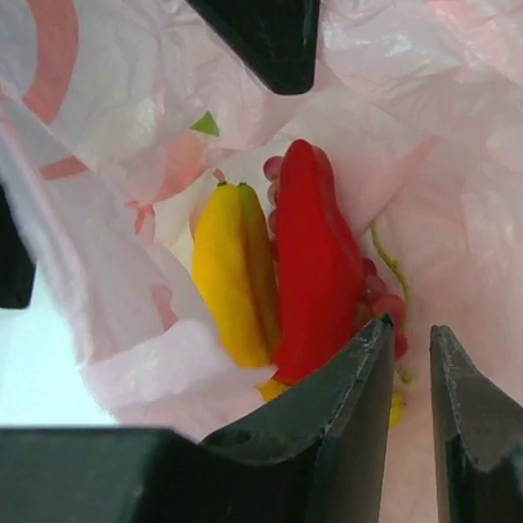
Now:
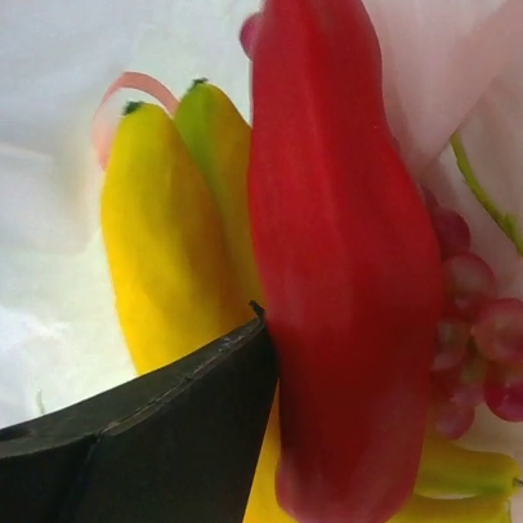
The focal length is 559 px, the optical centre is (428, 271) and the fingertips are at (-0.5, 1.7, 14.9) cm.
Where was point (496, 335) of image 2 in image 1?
[384, 310]
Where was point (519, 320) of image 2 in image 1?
[396, 303]
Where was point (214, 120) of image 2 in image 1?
[251, 200]
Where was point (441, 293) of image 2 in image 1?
[360, 290]
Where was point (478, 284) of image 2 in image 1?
[377, 288]
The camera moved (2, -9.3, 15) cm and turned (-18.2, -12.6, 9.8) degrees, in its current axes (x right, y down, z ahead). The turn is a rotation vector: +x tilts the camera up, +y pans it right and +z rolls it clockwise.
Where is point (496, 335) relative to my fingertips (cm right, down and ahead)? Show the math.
Match in image 1: (384, 310)
Lens distortion: small
Corrected for the turn = (384, 310) rotated by (18.2, 12.6, -9.8) degrees = (500, 126)
Disparity in y = 126 - 335 = -209 px
Pixels from centre = 126 - 271 = -145 px
Depth = (focal length · move down - pixels from centre · move ahead) / disparity = (559 · (-9.3) - (-145) · 15) / (-209) = (-5198.7 - (-2175)) / (-209) = -3023.7 / (-209) = 14.5 cm
Right of the camera = (x - centre x) · depth / focal length = (496 - 428) · 14.5 / 559 = 1.8 cm
Down from the camera = (y - centre y) · depth / focal length = (335 - 271) · 14.5 / 559 = 1.7 cm
Offset = (right, down, depth) - fingertips = (1.8, 1.7, 14.5) - (-0.5, 1.7, 14.9) = (2.3, 0.0, -0.4) cm
Between the fingers? maybe
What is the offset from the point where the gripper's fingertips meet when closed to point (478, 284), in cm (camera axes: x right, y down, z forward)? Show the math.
Match in image 1: (377, 288)
Lens distortion: small
Corrected for the turn = (377, 288) rotated by (18.2, 12.6, -9.8) degrees = (489, 104)
Disparity in y = 104 - 284 = -180 px
Pixels from centre = 104 - 271 = -167 px
Depth = (focal length · move down - pixels from centre · move ahead) / disparity = (559 · (-9.3) - (-167) · 15) / (-180) = (-5198.7 - (-2505)) / (-180) = -2693.7 / (-180) = 15.0 cm
Right of the camera = (x - centre x) · depth / focal length = (478 - 428) · 15.0 / 559 = 1.3 cm
Down from the camera = (y - centre y) · depth / focal length = (284 - 271) · 15.0 / 559 = 0.3 cm
Offset = (right, down, depth) - fingertips = (1.3, 0.3, 15.0) - (-0.5, 1.7, 14.9) = (1.8, -1.4, 0.1) cm
Between the fingers? maybe
